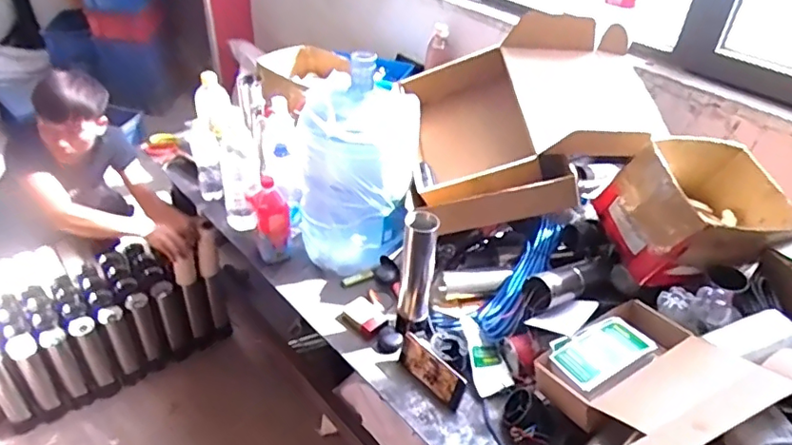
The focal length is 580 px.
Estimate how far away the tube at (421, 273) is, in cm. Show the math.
Edges: (424, 210), (412, 322)
Actual size ≈ 22.7 cm
Apparent size = √((424 - 412)² + (322 - 210)²) = 113 px
Distance = focal length × actual size / apparent size = 580 × 22.7 / 113 = 116.5 cm
